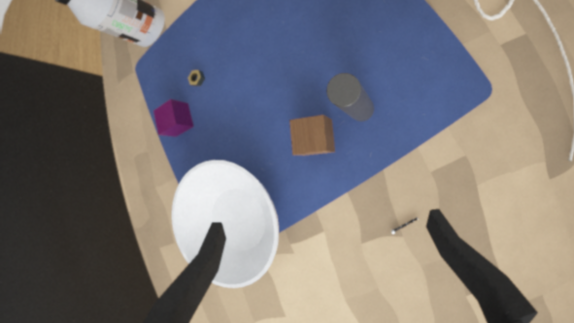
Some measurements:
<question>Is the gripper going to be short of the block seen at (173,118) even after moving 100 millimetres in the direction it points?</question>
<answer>yep</answer>
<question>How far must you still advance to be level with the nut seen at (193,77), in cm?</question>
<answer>About 20.7 centimetres.</answer>
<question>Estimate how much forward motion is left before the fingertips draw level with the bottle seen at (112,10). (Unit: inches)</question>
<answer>The bottle seen at (112,10) is 8.0 inches ahead.</answer>
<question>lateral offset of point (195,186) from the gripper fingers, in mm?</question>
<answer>Just about 116 millimetres left.</answer>
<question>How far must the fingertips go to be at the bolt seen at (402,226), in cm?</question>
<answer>My estimate: 12.1 centimetres.</answer>
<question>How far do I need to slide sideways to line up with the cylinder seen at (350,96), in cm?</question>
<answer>Should be 1.8 centimetres right.</answer>
